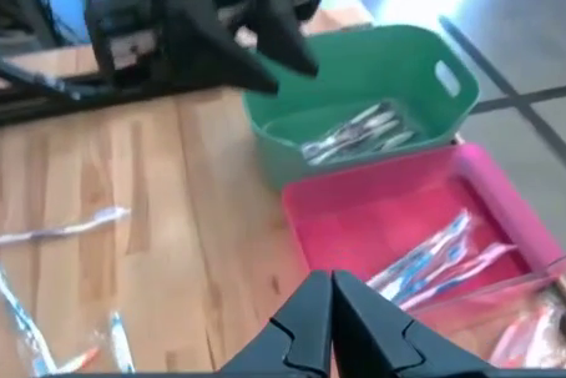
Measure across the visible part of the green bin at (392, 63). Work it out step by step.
True size: about 28.4 cm
Opposite edges: (252, 124), (465, 66)
Size in pixels = sqrt((465 - 252)^2 + (124 - 66)^2) = 221 px
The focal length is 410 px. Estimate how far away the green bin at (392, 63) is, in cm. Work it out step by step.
Distance = focal length * true size / size in pixels = 410 * 28.4 / 221 = 52.7 cm
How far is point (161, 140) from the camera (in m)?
0.588
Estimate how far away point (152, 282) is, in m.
0.455
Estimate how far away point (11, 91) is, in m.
0.619
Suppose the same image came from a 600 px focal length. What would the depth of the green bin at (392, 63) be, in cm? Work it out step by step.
Distance = focal length * true size / size in pixels = 600 * 28.4 / 221 = 77.1 cm
